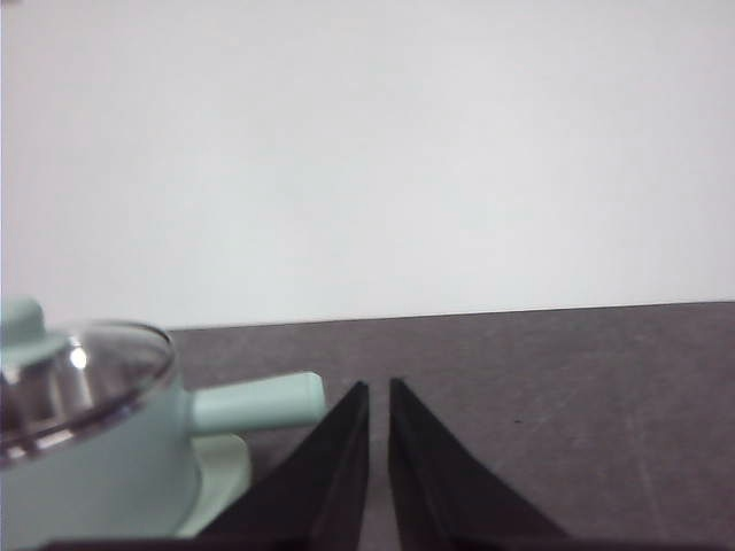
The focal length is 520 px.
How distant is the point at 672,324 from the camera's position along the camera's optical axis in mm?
659

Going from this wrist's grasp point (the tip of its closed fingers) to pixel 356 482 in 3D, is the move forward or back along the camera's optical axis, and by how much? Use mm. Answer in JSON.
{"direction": "back", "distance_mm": 23}

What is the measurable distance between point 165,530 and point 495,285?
55.6 cm

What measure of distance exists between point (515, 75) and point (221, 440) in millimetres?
557

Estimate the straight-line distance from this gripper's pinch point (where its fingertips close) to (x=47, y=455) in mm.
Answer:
192

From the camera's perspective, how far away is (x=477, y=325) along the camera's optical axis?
0.714 metres

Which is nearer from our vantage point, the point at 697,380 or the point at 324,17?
the point at 697,380

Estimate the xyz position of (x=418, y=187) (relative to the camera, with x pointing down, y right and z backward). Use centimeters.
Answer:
(-12.0, 5.8, -71.8)

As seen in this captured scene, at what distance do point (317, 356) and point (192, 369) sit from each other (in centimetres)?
15.6

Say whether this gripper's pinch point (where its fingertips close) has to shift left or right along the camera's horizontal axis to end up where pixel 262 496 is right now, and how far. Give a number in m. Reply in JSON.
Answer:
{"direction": "left", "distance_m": 0.018}

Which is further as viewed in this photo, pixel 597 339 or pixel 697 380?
pixel 597 339

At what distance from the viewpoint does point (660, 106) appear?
66.0 cm

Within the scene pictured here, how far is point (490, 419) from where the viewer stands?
0.480 m

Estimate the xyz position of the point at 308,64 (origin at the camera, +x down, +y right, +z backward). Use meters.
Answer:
(-0.276, -0.090, -0.685)

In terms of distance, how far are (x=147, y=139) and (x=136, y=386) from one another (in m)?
0.559

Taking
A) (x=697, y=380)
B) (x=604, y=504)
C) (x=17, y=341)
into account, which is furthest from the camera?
(x=697, y=380)

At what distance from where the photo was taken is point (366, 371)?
0.600m

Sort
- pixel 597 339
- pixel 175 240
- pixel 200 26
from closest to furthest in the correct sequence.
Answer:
pixel 597 339 → pixel 200 26 → pixel 175 240

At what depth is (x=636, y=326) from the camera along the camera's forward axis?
2.168 feet

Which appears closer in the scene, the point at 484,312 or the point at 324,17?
the point at 324,17

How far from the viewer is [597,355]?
592 mm

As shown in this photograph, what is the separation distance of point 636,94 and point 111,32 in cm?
68.9

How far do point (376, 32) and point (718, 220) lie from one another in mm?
515

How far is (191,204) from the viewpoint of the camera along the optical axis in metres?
0.754

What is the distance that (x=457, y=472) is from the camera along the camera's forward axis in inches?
3.19

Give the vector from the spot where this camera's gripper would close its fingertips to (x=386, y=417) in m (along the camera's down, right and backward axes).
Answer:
(0.109, 0.008, -0.376)

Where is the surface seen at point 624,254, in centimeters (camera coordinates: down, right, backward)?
(-2.7, 34.0, -71.5)
